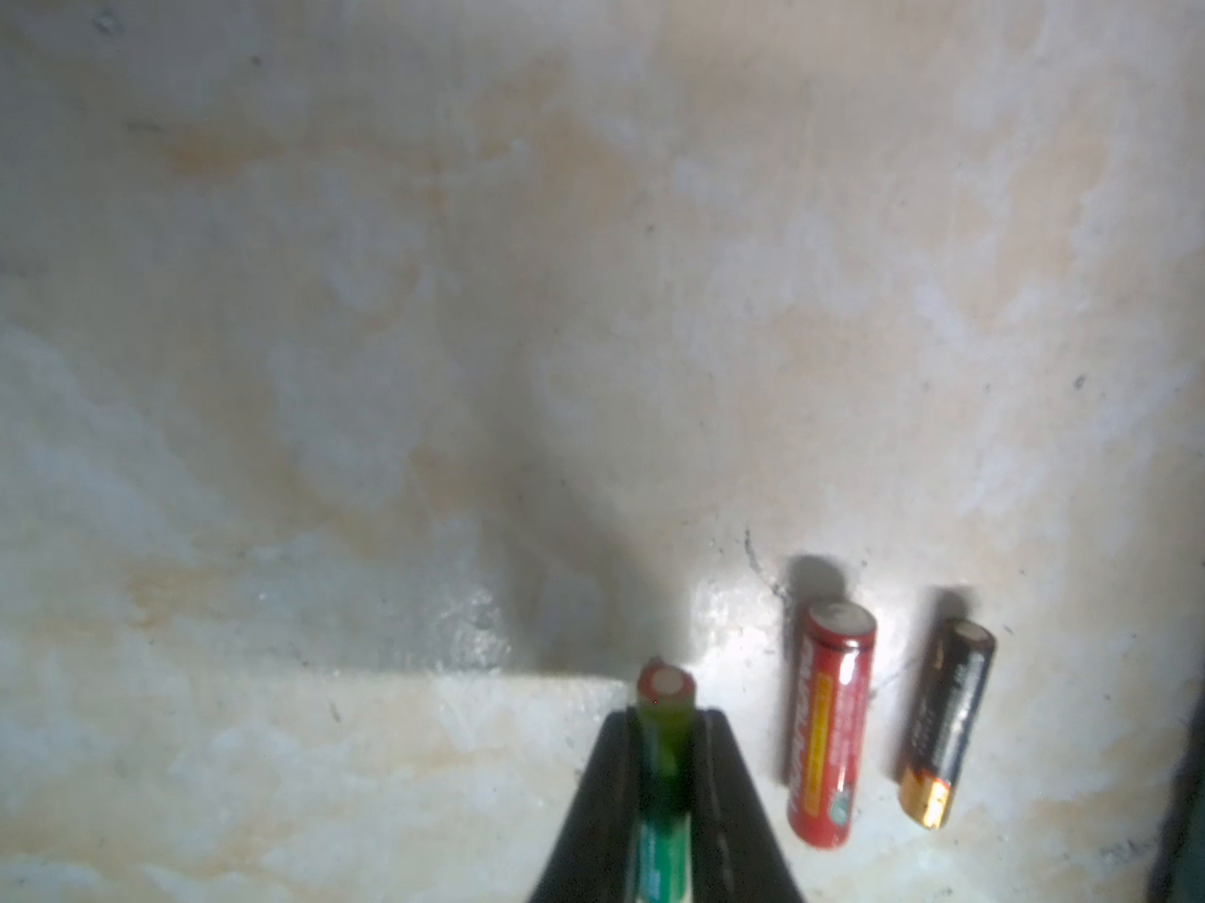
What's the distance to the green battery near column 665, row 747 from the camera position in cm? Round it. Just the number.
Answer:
8
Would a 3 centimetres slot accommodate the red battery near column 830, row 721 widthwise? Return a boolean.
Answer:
True
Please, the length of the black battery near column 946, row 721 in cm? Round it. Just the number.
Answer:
4
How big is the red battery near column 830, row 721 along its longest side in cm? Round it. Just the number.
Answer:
5
